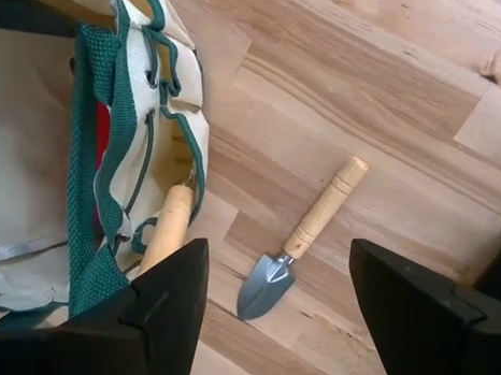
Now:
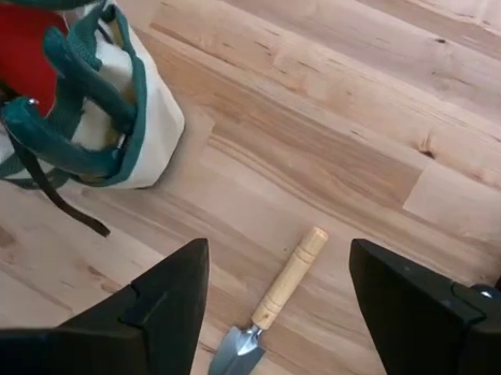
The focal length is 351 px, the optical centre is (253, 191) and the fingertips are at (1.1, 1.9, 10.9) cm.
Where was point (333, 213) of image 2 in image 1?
[376, 143]
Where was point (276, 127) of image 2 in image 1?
[318, 46]
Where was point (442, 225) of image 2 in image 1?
[497, 159]
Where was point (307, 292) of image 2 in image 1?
[341, 224]
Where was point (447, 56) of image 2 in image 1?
out of view
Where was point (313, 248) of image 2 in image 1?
[351, 179]
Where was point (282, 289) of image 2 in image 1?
[316, 220]
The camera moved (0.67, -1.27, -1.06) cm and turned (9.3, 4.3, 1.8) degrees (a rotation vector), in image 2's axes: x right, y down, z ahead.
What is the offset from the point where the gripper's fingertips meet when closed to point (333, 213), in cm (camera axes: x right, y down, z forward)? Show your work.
Same point in image 1: (376, 143)
Lens distortion: small
With the camera's turn undone = (376, 143) rotated by (-9.3, -4.3, -1.8) degrees = (345, 197)
Disparity in y = 197 - 213 = -16 px
Pixels from centre = 197 - 191 = 6 px
Depth = (focal length * move down - pixels from centre * move ahead) / disparity = (351 * (-1.27) - 6 * (-1.06)) / (-16) = (-445.77 - (-6.36)) / (-16) = -439.41 / (-16) = 27.5 cm
Right of the camera = (x - centre x) * depth / focal length = (333 - 253) * 27.5 / 351 = 6.3 cm
Down from the camera = (y - centre y) * depth / focal length = (213 - 191) * 27.5 / 351 = 1.7 cm
From the fingertips = (right, down, depth) - fingertips = (6.3, 1.7, 27.5) - (1.1, 1.9, 10.9) = (5.2, -0.2, 16.6) cm
Between the fingers? no
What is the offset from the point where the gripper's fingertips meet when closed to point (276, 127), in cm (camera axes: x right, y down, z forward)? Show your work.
Same point in image 1: (318, 46)
Lens distortion: small
With the camera's turn undone = (318, 46) rotated by (-9.3, -4.3, -1.8) degrees = (285, 109)
Disparity in y = 109 - 127 = -18 px
Pixels from centre = 109 - 191 = -82 px
Depth = (focal length * move down - pixels from centre * move ahead) / disparity = (351 * (-1.27) - (-82) * (-1.06)) / (-18) = (-445.77 - 86.92) / (-18) = -532.69 / (-18) = 29.6 cm
Right of the camera = (x - centre x) * depth / focal length = (276 - 253) * 29.6 / 351 = 1.9 cm
Down from the camera = (y - centre y) * depth / focal length = (127 - 191) * 29.6 / 351 = -5.4 cm
From the fingertips = (right, down, depth) - fingertips = (1.9, -5.4, 29.6) - (1.1, 1.9, 10.9) = (0.8, -7.3, 18.7) cm
Between the fingers? no
